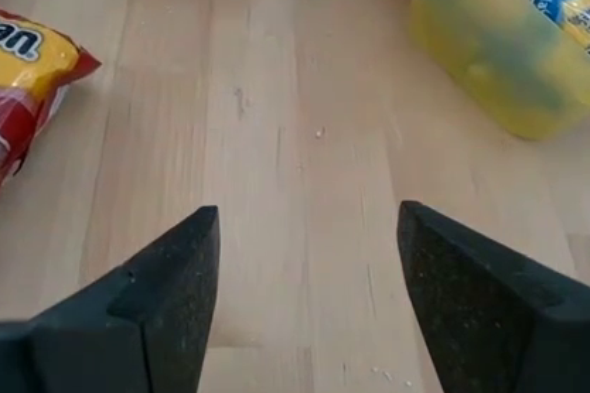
Placing a thin print of this photo face up on a lightbox and looking down, which side would the yellow container at x=527, y=71 appear on: left or right?
right

Which side of the yellow container at x=527, y=71 do I nudge, left or right, so it ends up closer to the middle of the image?
right

